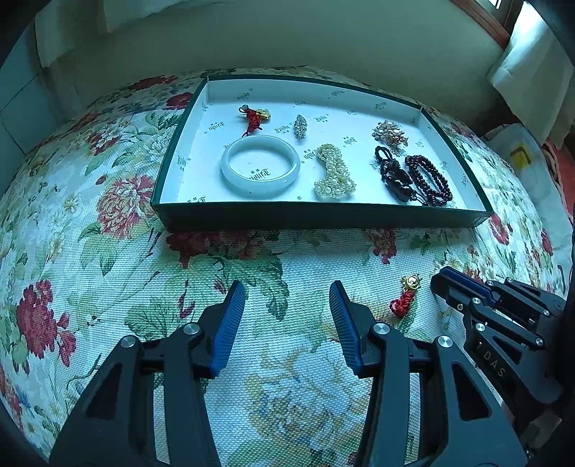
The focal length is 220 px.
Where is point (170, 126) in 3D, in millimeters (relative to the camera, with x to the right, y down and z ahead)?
(-136, -122, 210)

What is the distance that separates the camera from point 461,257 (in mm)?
173

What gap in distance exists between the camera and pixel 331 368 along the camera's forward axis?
0.386ft

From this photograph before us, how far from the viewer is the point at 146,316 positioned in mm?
116

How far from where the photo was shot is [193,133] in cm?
19.8

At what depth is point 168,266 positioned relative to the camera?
13.6 cm

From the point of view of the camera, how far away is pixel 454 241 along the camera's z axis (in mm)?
182

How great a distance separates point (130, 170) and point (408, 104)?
15.06 inches

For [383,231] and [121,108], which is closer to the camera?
[383,231]

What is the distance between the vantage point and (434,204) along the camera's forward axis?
0.630ft

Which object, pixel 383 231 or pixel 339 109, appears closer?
pixel 383 231

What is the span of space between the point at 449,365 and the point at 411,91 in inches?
25.68

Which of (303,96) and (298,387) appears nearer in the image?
(298,387)

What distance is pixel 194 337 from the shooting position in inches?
2.80

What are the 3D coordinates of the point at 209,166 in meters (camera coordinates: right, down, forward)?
(-0.069, -0.058, 0.182)

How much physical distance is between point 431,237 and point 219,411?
8.70 inches

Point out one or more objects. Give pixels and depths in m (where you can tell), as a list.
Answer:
- white bangle (261, 165)
- green tray (323, 216): 0.147 m

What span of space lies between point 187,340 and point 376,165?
0.23m
